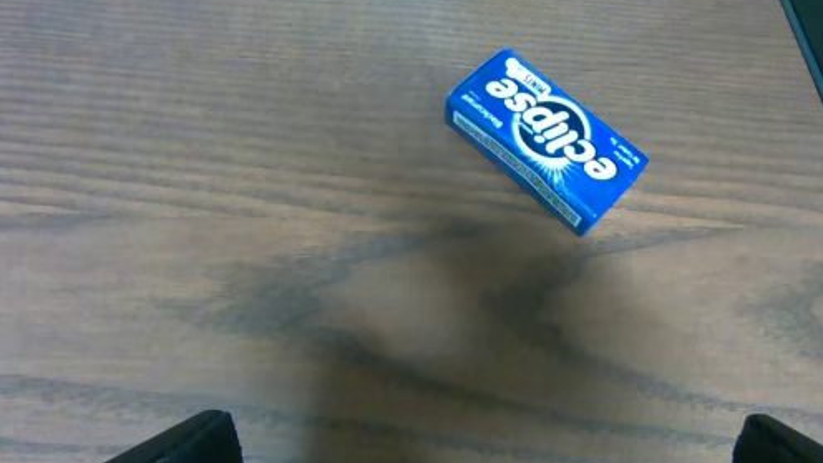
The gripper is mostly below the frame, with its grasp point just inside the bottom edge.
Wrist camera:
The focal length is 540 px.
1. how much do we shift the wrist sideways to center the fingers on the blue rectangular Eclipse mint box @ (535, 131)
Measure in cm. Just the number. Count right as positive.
+2.1
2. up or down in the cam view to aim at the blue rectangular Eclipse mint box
up
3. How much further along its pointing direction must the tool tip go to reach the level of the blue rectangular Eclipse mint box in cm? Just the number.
13.9
